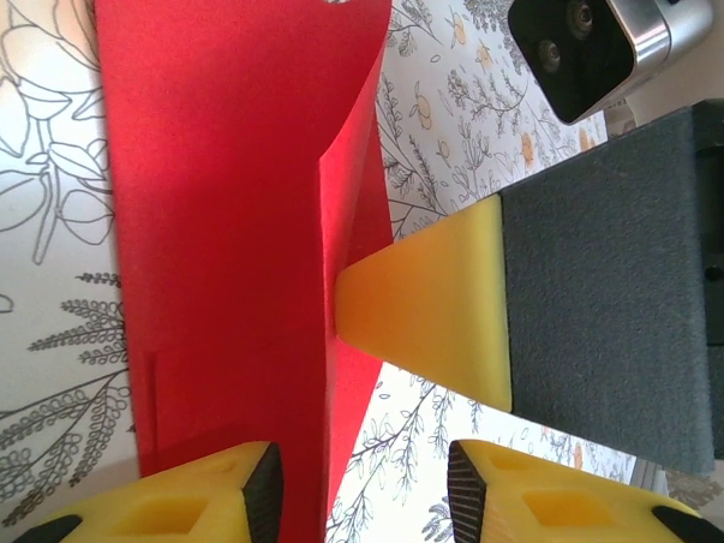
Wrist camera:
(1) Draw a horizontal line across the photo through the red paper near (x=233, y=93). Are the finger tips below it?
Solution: yes
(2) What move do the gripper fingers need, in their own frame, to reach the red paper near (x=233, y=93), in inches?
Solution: 1.2 to the left, 2.6 up and 1.7 forward
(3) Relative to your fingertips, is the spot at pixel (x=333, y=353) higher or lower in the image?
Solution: higher
